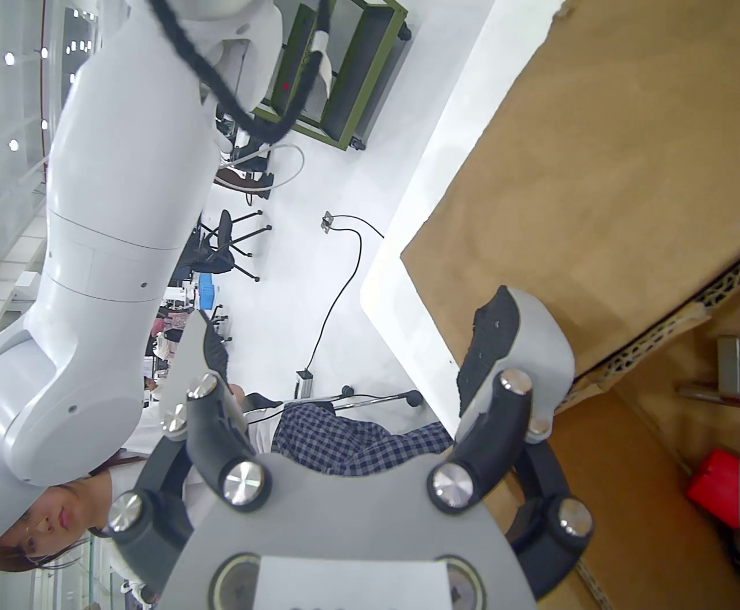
Prompt: Camera-to-surface at (432, 192) range? Use a full sentence.
Response: The surface at (432, 192) lies at roughly 0.34 m from the camera.

Prompt: Would you say the surface at (269, 224) is behind the surface at (289, 301), depth-wise, from the camera's view?
Response: Yes

Prompt: What's the distance to the surface at (297, 314) from the camera position? Tell me briefly.
Response: The depth of the surface at (297, 314) is 2.12 m.

Prompt: The surface at (255, 295) is how far from the camera? Use a full sentence.
Response: Measured from the camera, the surface at (255, 295) is 2.94 m away.

